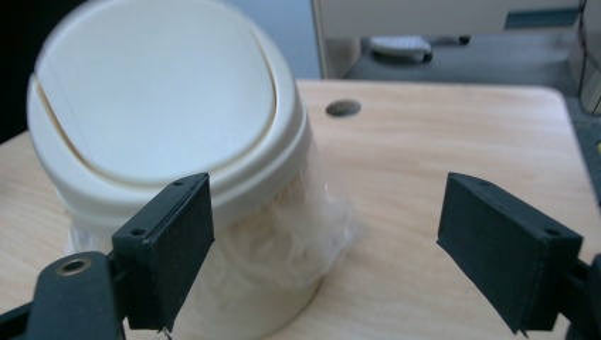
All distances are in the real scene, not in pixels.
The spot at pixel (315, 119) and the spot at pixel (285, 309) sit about 26.4cm from each other.
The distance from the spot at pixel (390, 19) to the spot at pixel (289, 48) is 54.4cm.
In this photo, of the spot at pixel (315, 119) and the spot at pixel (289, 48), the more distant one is the spot at pixel (289, 48).
